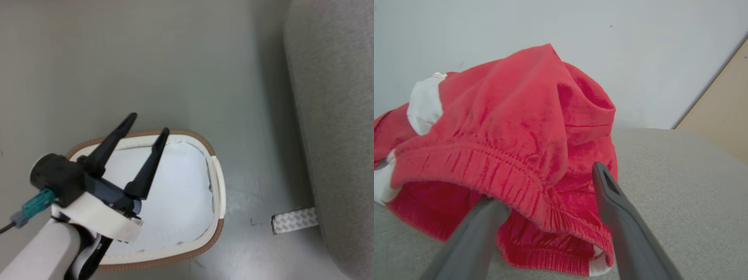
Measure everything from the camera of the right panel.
- I want to know how far point (728, 29) is from the camera. Answer in cm. Roughly is fine. Answer in JSON.
- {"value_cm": 75}
- Distance of point (613, 85) from the lens? Answer in cm. Roughly is fine. Answer in JSON.
- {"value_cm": 67}
- point (509, 10) further from lens than point (562, 35)
Answer in JSON.
- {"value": false}
- how far is it point (595, 61) to point (601, 168)
Answer in cm. Roughly is fine. Answer in JSON.
- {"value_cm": 55}
- distance from camera to point (438, 12)? Answer in cm. Roughly is fine. Answer in JSON.
- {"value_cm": 36}
- Which of point (595, 61) or point (601, 168) is the shorter distance from the camera? Answer in JSON.
- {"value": "point (601, 168)"}
- Not the pixel distance, the real one: how far is point (438, 12) from point (728, 29)? Answer in cm. Roughly is fine. Answer in JSON.
- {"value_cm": 98}
